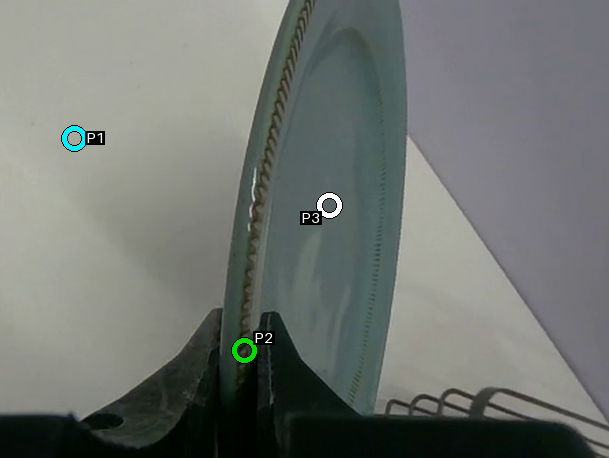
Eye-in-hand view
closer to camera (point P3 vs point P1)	point P3
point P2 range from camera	104 millimetres
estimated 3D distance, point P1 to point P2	251 millimetres
